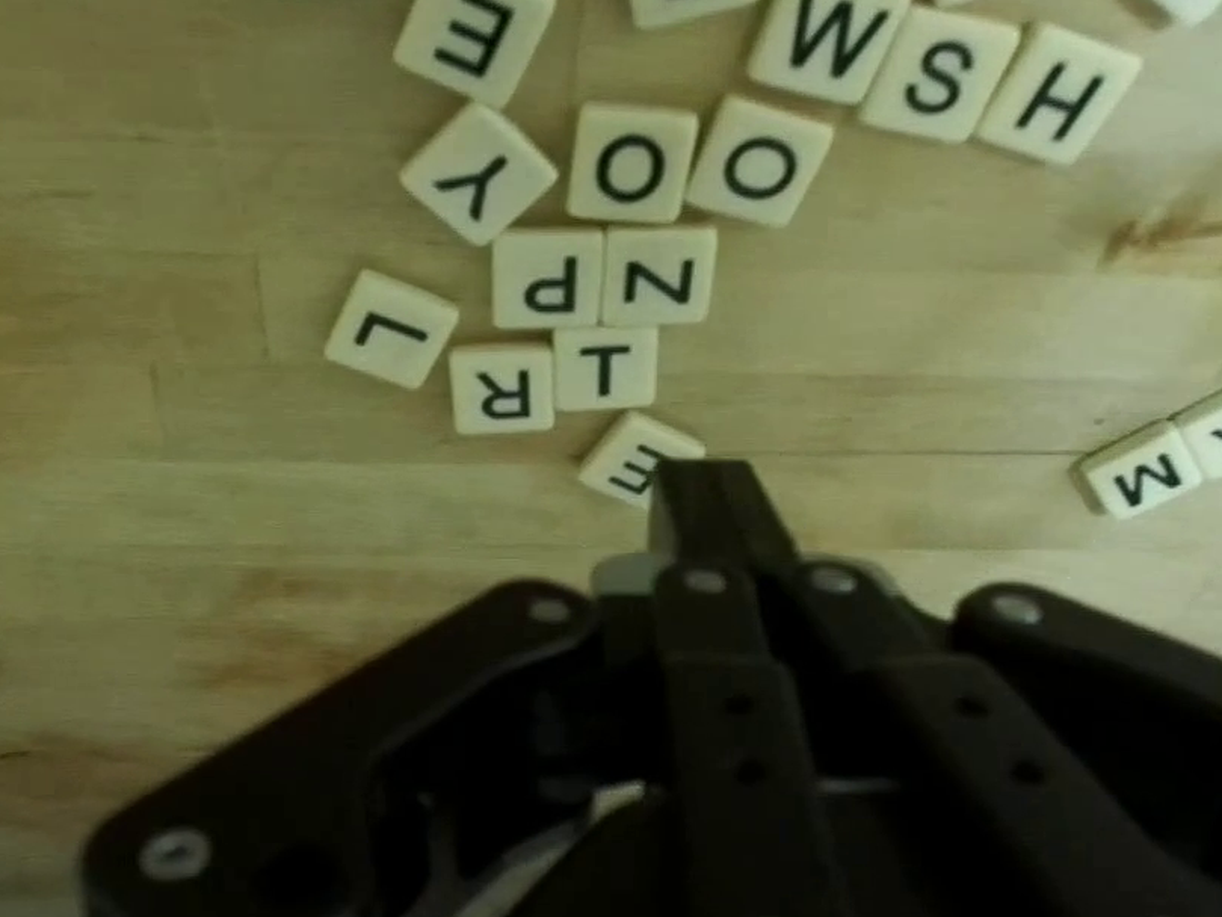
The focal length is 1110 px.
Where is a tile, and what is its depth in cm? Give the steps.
Pixel: (479, 14)
Endpoints: (414, 0), (533, 53)
Span in the image = √((533 − 414)² + (53 − 0)²) = 130 px
Actual span ≈ 1.9 cm
Depth = focal length × actual span ÷ span in the image = 1110 × 1.9 ÷ 130 = 16.2 cm
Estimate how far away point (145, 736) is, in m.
0.271
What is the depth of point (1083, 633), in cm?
11.5
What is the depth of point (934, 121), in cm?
17.2
